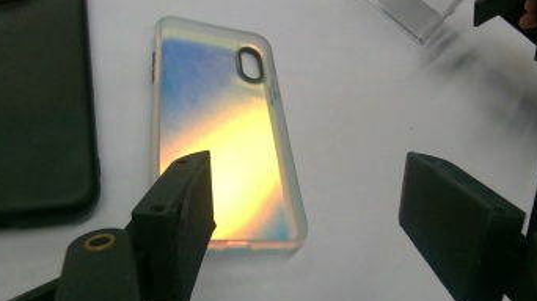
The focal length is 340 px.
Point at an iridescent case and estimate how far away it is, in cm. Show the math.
Position in the image: (219, 115)
Edges: (153, 134), (286, 134)
Size in the image = 286 − 153 = 133 px
Physical size ≈ 7.7 cm
Depth = focal length × physical size / size in the image = 340 × 7.7 / 133 = 19.7 cm
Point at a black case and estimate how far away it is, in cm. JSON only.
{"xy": [19, 168], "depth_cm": 13.3}
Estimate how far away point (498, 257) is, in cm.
7.2
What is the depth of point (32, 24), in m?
0.167
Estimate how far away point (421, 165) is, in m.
0.096
